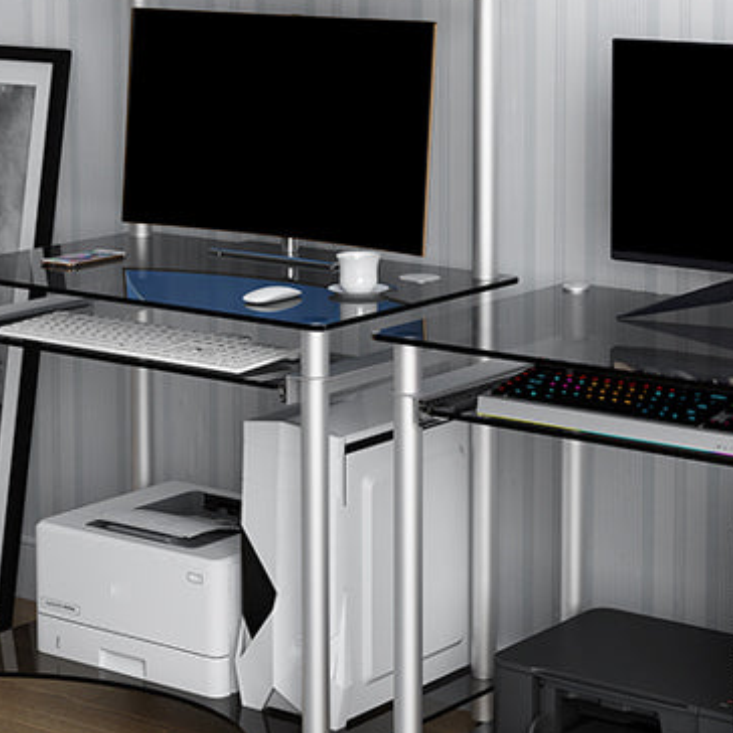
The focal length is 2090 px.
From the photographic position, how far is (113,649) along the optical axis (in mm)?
3708

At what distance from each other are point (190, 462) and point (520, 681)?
45.8 inches

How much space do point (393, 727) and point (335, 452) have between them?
17.8 inches

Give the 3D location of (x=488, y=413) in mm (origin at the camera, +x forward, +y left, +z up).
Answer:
(3074, -179, -70)

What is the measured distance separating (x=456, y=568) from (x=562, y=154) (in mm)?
744

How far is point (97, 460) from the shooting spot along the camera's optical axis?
439cm

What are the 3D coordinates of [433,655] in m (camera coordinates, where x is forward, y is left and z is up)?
(3.63, -0.12, -0.50)

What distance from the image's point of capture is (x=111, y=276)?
3.65 m

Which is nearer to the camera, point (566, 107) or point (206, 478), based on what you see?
point (566, 107)

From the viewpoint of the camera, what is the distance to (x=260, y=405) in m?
4.15

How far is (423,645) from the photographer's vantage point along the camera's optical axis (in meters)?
3.54

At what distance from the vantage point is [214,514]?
3.82 metres

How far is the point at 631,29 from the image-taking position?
3.49 metres

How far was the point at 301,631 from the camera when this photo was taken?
343 cm

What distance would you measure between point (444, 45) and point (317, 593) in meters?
1.06

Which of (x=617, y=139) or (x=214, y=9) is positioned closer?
(x=617, y=139)

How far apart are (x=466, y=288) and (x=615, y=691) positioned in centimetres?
74

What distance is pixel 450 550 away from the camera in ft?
11.9

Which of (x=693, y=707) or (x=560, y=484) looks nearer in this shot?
(x=693, y=707)

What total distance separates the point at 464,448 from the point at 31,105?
4.18 feet

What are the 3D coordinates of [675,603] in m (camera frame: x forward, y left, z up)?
(3.60, -0.53, -0.41)
